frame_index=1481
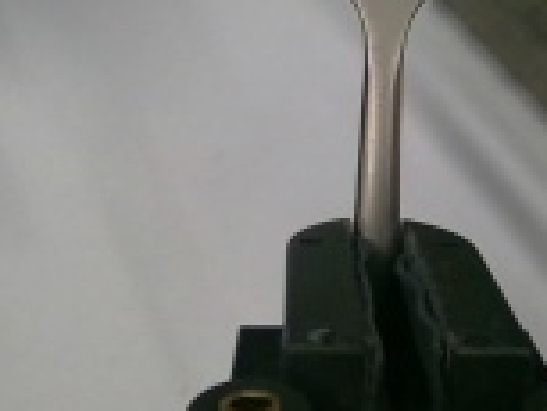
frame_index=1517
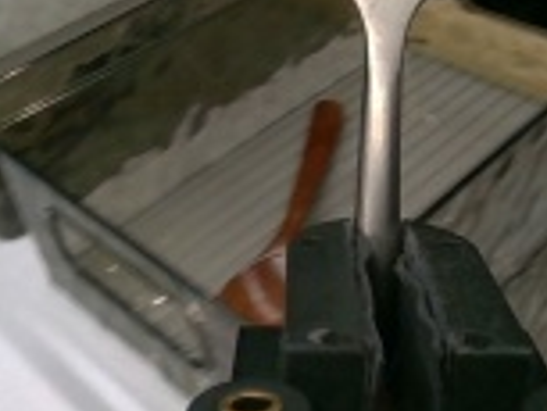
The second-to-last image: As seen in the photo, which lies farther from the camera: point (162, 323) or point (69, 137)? point (69, 137)
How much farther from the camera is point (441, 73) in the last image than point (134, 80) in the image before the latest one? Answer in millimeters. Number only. 166
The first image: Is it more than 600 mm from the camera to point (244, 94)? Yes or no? No
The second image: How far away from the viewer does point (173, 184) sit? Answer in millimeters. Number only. 370
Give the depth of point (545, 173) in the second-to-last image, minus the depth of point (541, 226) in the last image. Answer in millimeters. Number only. -100
